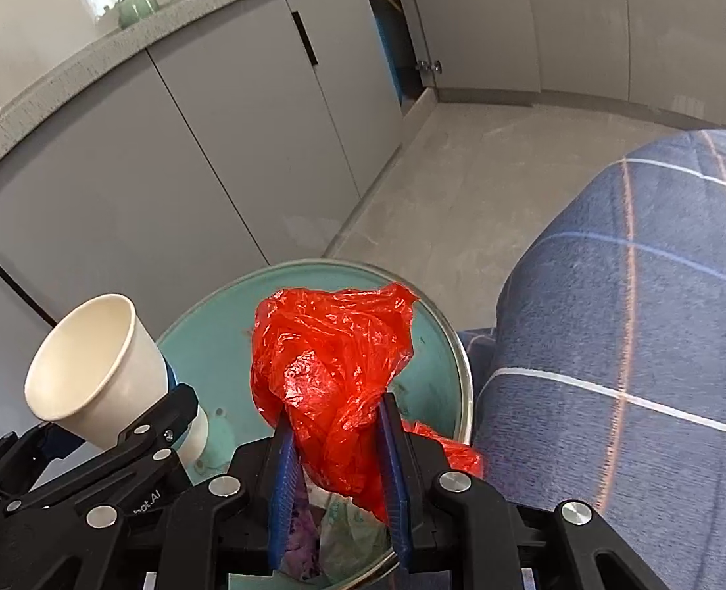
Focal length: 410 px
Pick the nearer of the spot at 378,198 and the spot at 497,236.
the spot at 497,236
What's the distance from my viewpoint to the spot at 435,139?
149.0 centimetres
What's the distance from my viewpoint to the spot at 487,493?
7.3 centimetres
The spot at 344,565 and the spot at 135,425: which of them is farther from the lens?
the spot at 344,565
